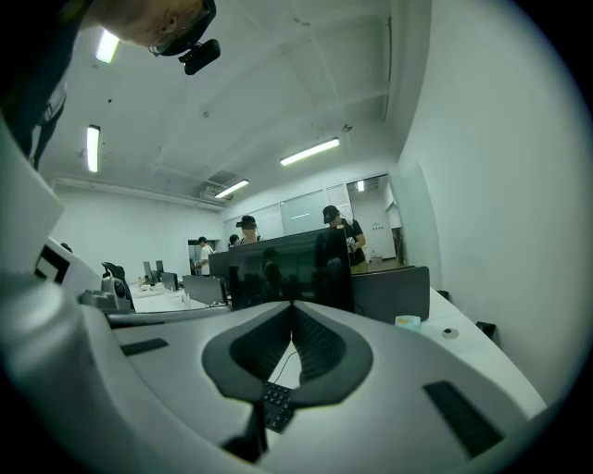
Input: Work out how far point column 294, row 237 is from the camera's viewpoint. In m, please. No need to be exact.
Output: Looks like 0.57 metres.
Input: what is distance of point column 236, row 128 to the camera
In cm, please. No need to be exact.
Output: Looks like 217 centimetres.
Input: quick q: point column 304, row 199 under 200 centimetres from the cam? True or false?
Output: False.
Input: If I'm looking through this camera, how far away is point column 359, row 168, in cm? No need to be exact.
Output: About 266 centimetres from the camera.
